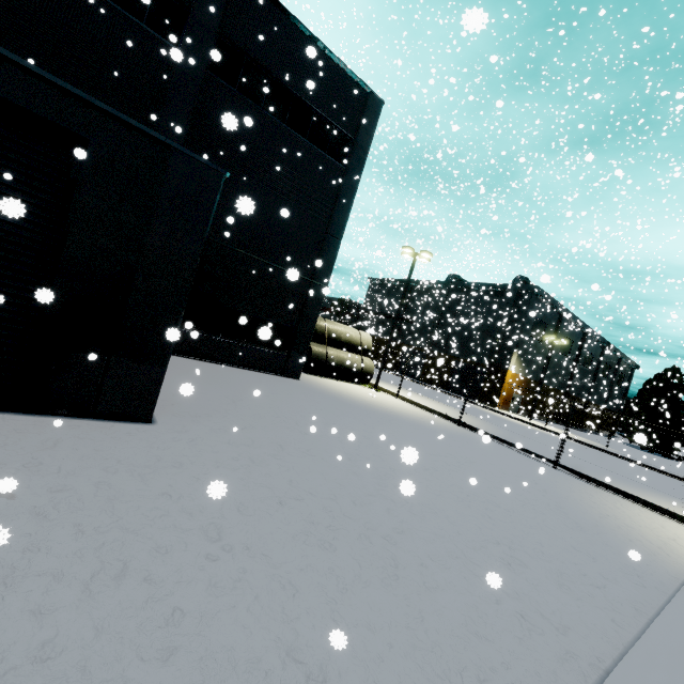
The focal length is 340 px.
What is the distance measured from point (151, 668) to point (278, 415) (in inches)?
298

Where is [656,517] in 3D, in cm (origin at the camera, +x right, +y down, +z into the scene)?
(1074, 600, 1167)

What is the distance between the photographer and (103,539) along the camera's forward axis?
3434 mm

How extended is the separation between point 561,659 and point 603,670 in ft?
1.68

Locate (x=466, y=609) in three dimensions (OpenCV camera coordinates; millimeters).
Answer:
(1476, 3174, 4055)

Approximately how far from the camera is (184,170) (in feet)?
20.4

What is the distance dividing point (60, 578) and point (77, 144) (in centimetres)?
646

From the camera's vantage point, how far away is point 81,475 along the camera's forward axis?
4383 mm

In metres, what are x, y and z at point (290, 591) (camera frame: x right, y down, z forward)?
(-0.53, 2.55, 3.49)

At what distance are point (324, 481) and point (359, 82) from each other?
61.2ft

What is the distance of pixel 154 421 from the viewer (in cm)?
677

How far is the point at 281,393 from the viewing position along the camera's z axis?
43.0 ft

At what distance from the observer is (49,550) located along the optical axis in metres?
3.11

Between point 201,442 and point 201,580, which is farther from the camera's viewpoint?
point 201,442

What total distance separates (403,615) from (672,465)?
176ft

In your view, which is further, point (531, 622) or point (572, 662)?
point (531, 622)

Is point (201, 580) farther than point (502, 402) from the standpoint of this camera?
No

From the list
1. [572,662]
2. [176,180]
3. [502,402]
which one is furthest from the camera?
[502,402]

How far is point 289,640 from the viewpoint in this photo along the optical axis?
116 inches

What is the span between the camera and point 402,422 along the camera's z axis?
14781mm

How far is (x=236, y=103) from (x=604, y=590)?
1827 cm

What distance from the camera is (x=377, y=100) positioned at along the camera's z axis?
17.5m

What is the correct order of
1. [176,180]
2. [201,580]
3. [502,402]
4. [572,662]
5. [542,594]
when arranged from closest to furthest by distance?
[201,580] < [572,662] < [542,594] < [176,180] < [502,402]
